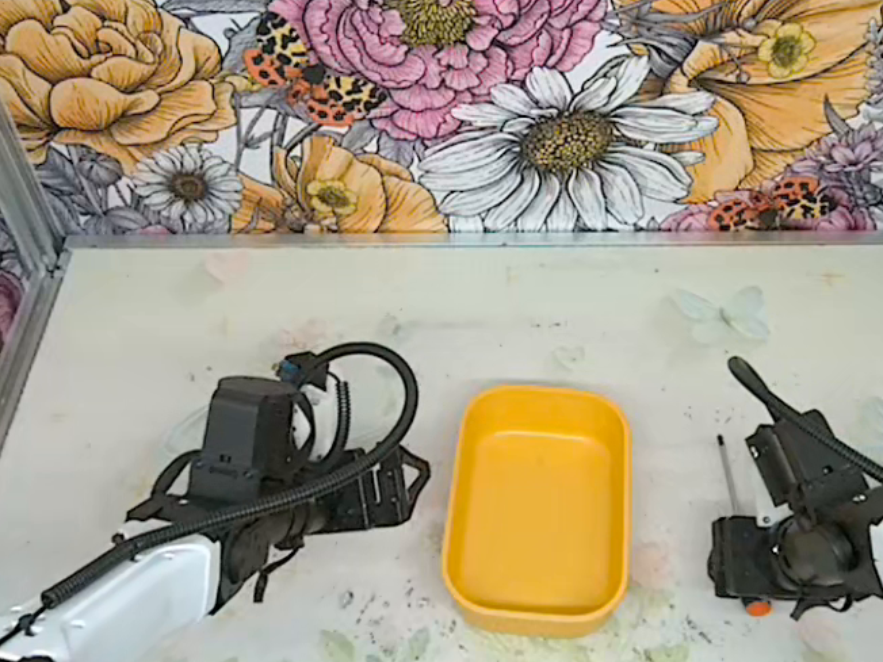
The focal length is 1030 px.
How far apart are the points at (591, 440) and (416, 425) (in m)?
0.355
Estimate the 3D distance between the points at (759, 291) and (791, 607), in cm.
39.5
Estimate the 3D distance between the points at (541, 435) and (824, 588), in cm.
32.0
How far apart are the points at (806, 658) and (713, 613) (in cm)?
8.8
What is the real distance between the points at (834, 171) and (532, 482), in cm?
53.6
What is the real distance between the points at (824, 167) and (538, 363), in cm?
41.7
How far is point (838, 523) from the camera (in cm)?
69.9
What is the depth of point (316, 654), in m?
0.909
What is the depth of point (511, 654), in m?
0.913
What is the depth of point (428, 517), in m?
1.000
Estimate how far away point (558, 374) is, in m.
1.113
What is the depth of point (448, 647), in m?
0.918
